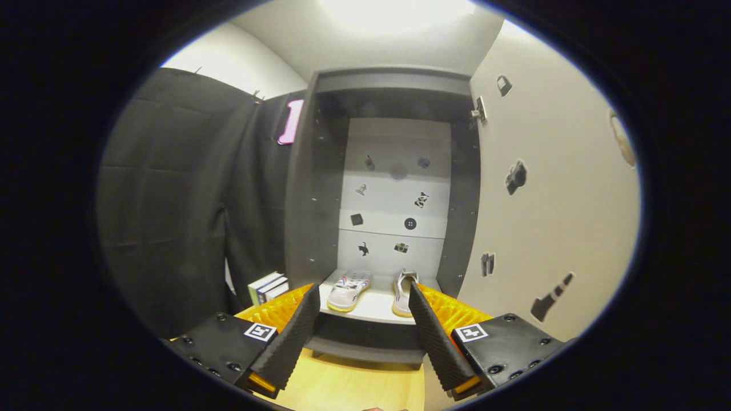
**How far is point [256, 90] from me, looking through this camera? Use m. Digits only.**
0.769

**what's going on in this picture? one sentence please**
a gripper with two jaws is reaching toward an open grey cabinet that has a pair of light-coloured shoes on a shelf, with a dark curtain hanging to the left.

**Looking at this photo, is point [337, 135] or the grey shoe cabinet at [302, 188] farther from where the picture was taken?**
point [337, 135]

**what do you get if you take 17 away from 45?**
28

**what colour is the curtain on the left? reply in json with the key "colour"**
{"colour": "black"}

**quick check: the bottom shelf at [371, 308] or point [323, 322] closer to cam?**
bottom shelf at [371, 308]

